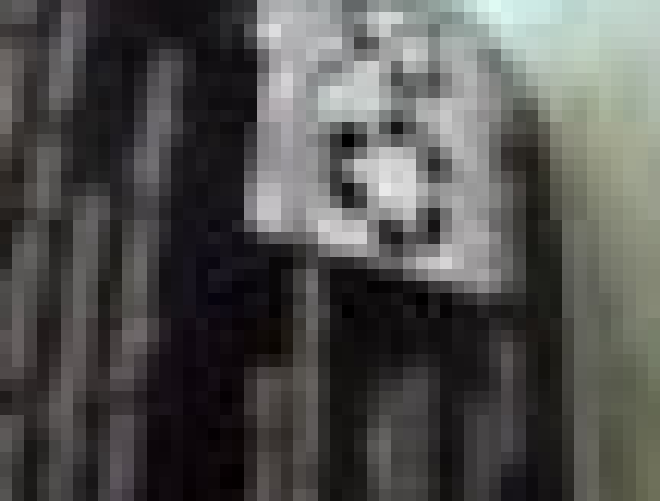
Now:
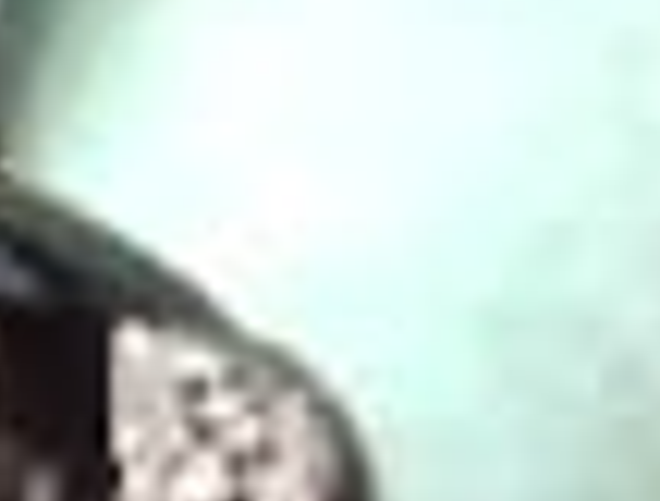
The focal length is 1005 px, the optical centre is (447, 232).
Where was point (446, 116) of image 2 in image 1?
out of view
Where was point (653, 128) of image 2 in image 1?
out of view
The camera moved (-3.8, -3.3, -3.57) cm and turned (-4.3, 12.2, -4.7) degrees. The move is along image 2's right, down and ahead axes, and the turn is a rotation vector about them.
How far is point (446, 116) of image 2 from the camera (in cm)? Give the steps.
In image 1: out of view, so can't triangulate
Depth ≈ 16.3 cm
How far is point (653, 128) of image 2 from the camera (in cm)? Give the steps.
In image 1: out of view, so can't triangulate
Depth ≈ 14.2 cm
